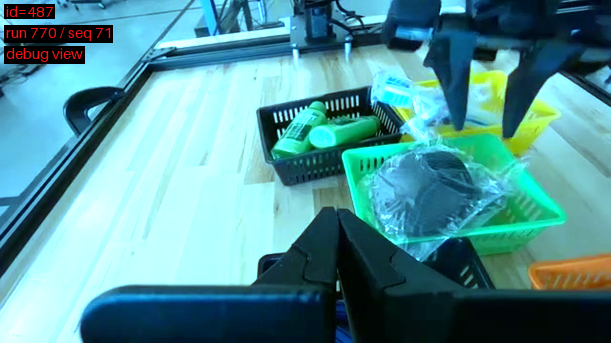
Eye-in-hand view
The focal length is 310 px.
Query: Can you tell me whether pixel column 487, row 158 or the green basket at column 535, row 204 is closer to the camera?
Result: The green basket at column 535, row 204
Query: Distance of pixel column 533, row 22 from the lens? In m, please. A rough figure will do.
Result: About 0.24m
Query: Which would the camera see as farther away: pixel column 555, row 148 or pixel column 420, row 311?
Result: Pixel column 555, row 148
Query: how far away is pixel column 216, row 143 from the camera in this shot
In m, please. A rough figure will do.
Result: About 0.44m
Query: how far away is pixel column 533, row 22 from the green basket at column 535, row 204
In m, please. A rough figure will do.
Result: About 0.15m
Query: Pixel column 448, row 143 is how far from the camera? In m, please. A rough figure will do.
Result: About 0.31m
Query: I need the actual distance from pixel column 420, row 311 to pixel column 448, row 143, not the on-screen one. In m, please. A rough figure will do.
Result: About 0.30m
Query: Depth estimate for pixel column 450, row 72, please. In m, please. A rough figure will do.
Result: About 0.26m
